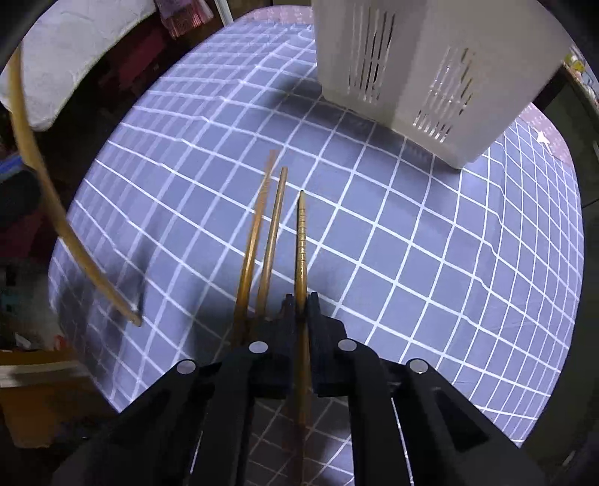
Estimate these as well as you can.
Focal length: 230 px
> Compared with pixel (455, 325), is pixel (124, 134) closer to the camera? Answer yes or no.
No
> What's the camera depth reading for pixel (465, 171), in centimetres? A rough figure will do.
14 centimetres
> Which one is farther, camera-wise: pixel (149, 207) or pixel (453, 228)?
Pixel (149, 207)
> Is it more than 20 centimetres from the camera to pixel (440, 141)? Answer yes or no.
No
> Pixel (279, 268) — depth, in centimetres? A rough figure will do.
14 centimetres
